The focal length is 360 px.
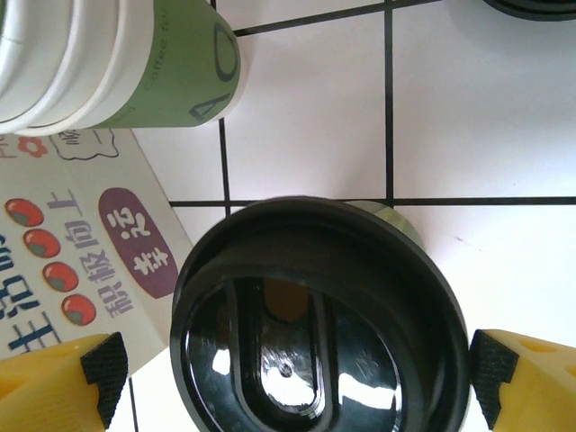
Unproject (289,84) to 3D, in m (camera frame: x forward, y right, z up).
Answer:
(0.202, 0.001, 0.077)

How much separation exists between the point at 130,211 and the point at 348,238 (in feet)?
0.56

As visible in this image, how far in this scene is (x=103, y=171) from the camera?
8.25 inches

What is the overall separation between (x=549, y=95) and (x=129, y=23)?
0.18 metres

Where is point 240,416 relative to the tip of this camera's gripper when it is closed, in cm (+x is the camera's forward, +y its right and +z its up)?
(0.5, -1.5, -2.0)

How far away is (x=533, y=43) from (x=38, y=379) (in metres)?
0.22

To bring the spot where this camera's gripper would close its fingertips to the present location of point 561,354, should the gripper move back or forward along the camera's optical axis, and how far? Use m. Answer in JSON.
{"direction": "back", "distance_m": 0.019}

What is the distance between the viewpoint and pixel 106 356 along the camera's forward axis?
8.5cm

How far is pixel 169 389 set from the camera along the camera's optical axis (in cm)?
27.0

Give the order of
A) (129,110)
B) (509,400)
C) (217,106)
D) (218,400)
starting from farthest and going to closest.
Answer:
(217,106) > (129,110) > (218,400) > (509,400)

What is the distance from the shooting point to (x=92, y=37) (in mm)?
98

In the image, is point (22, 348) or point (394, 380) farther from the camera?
point (22, 348)

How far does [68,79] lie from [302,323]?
9.3cm

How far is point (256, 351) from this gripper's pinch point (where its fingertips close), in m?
0.01

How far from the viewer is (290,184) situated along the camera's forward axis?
0.21 metres

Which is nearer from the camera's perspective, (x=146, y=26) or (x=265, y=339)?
(x=265, y=339)

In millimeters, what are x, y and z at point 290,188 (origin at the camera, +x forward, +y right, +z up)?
(212, 2, 19)

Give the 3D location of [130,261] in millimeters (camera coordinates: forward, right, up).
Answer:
(197, -87, -23)

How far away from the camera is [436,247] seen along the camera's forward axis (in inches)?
7.49

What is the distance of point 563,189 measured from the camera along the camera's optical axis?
167 millimetres

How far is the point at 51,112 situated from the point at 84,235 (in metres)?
0.09

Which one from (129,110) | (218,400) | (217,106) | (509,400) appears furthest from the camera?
(217,106)

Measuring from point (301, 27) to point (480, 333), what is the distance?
176 mm

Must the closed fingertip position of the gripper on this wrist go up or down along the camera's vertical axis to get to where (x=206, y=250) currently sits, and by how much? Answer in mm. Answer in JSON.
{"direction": "up", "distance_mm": 26}

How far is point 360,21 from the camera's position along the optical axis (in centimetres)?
18.4

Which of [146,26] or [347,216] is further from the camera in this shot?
[146,26]

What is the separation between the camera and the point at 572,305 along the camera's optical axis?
17.3 centimetres
